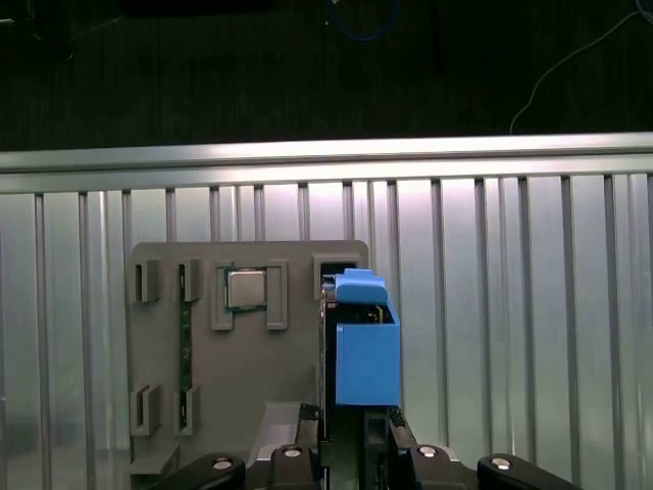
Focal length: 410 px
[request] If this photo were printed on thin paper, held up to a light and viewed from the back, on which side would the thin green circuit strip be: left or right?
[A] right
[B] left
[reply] A
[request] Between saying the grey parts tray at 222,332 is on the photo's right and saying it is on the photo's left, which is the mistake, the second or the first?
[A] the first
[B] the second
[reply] A
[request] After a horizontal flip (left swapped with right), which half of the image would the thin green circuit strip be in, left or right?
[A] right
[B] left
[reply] A
